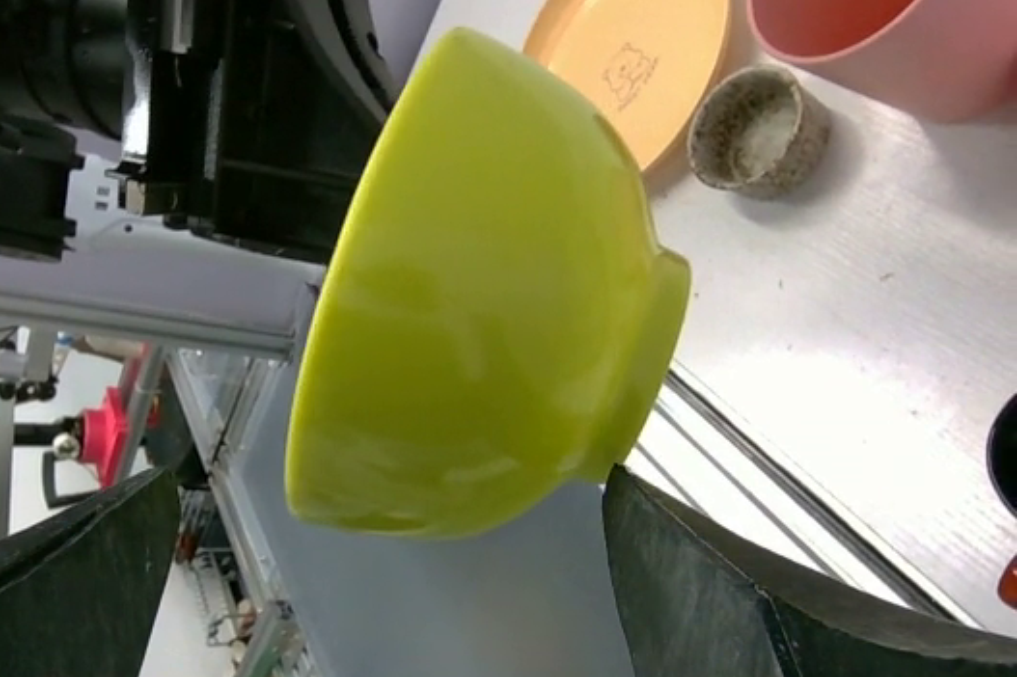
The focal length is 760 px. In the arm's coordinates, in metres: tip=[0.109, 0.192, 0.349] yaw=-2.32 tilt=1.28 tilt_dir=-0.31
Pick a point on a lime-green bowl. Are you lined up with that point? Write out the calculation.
Lime-green bowl: at (500, 311)
Spot straight below the gripper: (387, 483)
Gap right in the image ~ 0.036 m
Gap up in the image ~ 0.026 m
Image right, in the arm's axes = (cos(yaw), sin(yaw)) = (cos(-2.32), sin(-2.32)) = (-0.681, -0.732)
Image up, in the arm's axes = (-sin(yaw), cos(yaw)) = (0.732, -0.681)
Move = gap right * image right + gap up * image up = 0.036 * (-0.681, -0.732) + 0.026 * (0.732, -0.681) = (-0.005, -0.044) m
Target = tip + move = (0.109, 0.192) + (-0.005, -0.044) = (0.104, 0.148) m
Distance to move = sqrt((-0.005)**2 + (-0.044)**2) = 0.044 m
Lined up (within 0.02 m)? 0.044 >= 0.02, so no
